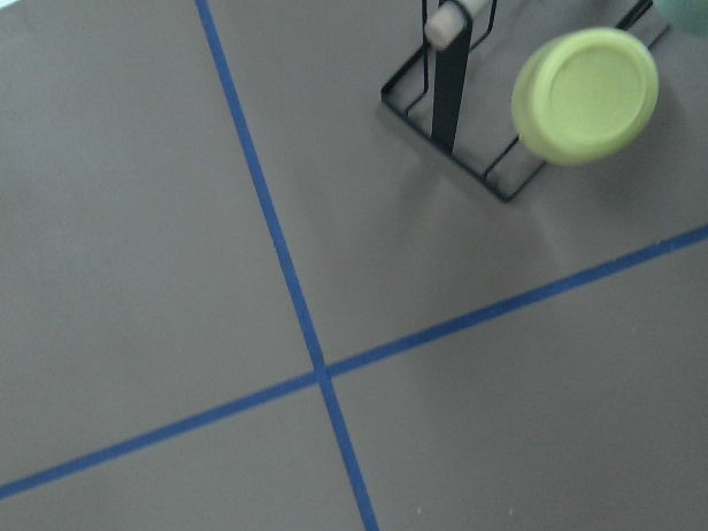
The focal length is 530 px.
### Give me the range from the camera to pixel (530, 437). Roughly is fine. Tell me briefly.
That's 381 millimeters.

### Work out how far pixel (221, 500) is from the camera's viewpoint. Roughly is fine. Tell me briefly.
Depth: 373 millimeters.

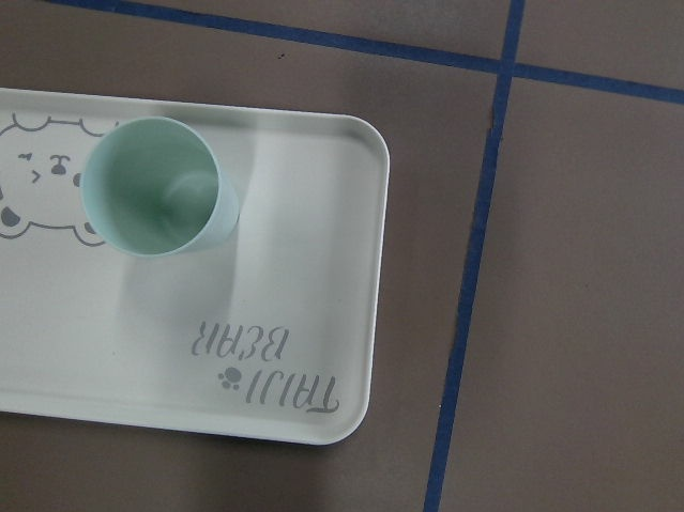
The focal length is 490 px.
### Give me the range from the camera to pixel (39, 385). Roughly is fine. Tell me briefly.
That's 343 millimeters.

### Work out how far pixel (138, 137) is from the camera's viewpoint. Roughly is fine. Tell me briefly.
Depth: 290 millimeters.

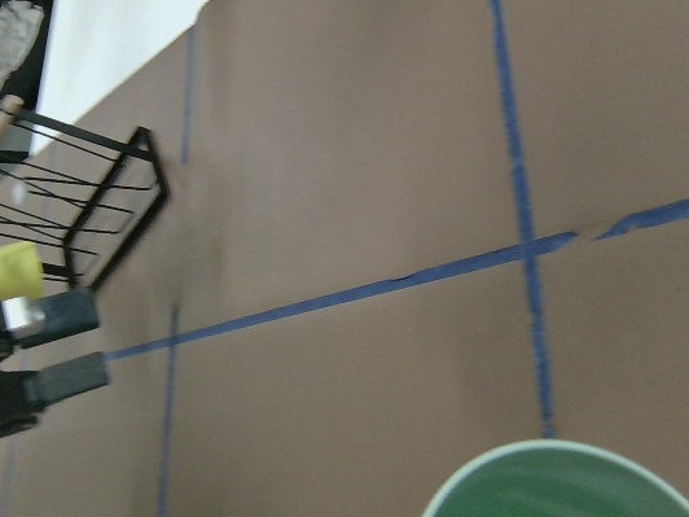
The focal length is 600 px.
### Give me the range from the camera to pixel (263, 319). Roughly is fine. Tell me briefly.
That's 519 millimeters.

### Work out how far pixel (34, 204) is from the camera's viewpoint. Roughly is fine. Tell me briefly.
Depth: 891 millimeters.

